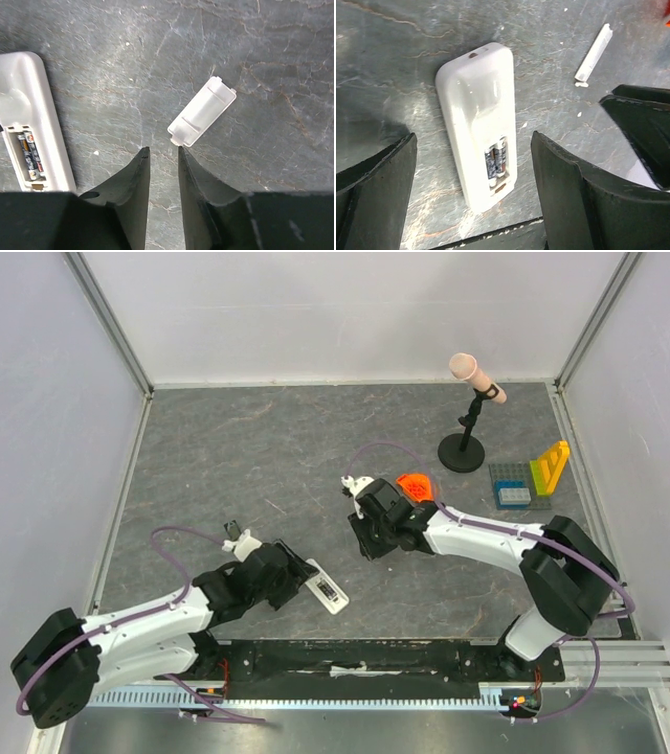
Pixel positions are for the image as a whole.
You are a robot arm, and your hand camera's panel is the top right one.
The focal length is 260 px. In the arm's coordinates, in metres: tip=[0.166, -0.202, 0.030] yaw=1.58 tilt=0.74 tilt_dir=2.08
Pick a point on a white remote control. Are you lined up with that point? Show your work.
White remote control: pixel (475, 120)
Spot straight below the gripper: (470, 138)
Offset right in the picture ≈ 0.005 m
Offset up in the picture ≈ 0.010 m
Picture right, in the arm's axes = (cos(yaw), sin(yaw)) = (cos(1.58), sin(1.58)) = (-0.009, 1.000)
Picture up, in the arm's axes = (-sin(yaw), cos(yaw)) = (-1.000, -0.009)
Move = offset right · picture right + offset up · picture up = 0.005 · (-0.009, 1.000) + 0.010 · (-1.000, -0.009) = (-0.010, 0.005) m
Target = tip + move = (0.166, -0.202) + (-0.010, 0.005) = (0.156, -0.197) m
Distance to move = √((-0.010)² + 0.005²) = 0.011 m
Lined up (within 0.02 m)? 0.011 < 0.02, so yes
